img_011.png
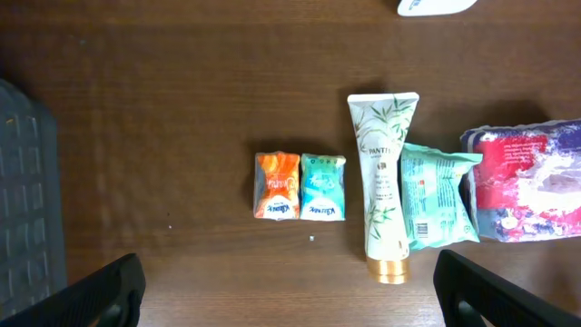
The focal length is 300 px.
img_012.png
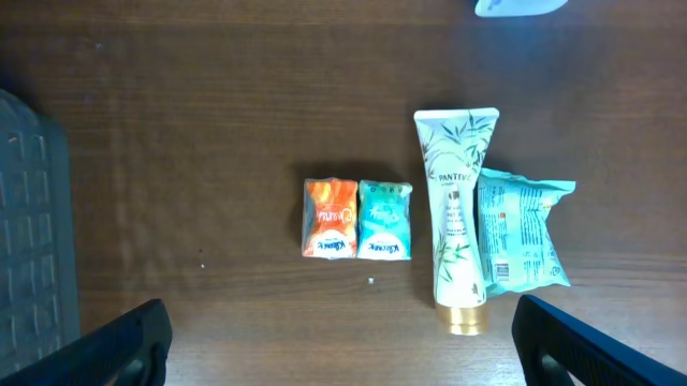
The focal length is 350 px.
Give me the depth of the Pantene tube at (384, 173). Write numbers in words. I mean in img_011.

thirty-one centimetres

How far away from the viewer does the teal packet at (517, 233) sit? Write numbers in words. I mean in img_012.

thirty-three centimetres

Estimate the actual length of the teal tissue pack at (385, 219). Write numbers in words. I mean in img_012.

seven centimetres

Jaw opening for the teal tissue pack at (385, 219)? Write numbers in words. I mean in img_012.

five centimetres

